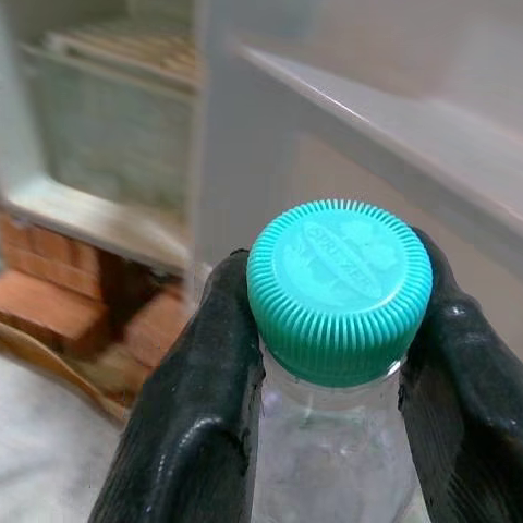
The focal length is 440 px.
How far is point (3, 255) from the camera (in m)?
0.81
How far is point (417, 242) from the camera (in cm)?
7.8
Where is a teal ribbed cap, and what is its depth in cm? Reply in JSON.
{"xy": [339, 272], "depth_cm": 7.3}
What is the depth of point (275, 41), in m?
0.32
